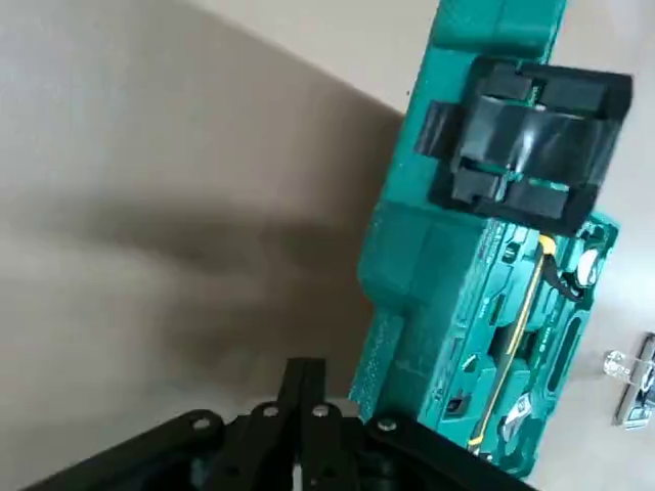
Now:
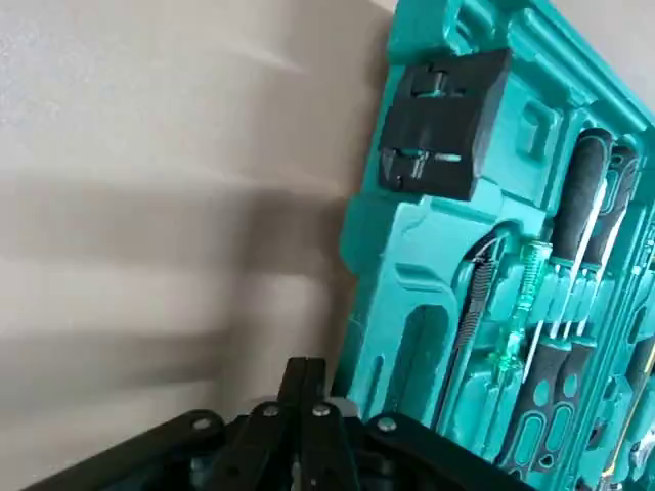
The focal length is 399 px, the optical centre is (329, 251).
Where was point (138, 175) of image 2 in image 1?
[90, 169]
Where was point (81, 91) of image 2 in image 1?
[51, 108]
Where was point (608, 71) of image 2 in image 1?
hidden
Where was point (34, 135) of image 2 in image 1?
[14, 136]
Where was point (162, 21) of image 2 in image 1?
[114, 63]
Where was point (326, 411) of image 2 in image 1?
on the gripper
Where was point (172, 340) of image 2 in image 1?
[110, 293]
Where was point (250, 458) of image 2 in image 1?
on the gripper
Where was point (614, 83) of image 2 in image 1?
hidden
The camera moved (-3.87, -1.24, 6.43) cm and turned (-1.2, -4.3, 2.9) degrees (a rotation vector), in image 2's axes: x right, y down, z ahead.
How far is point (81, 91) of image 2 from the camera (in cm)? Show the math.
In image 1: (51, 108)
Lens distortion: small
Without the rotation = (51, 108) rotated by (1.2, 4.3, -2.9) degrees = (85, 119)
Parallax in y = 119 - 91 = 28 px
Pixels from centre = 119 - 251 = -132 px
Depth = (focal length * move down - pixels from centre * move ahead) / parallax = (399 * (-1.24) - (-132) * 6.43) / 28 = (-494.76 - (-848.76)) / 28 = 354 / 28 = 12.6 cm
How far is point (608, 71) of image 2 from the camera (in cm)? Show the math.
In image 1: hidden, so can't triangulate
Depth ~ 18.7 cm
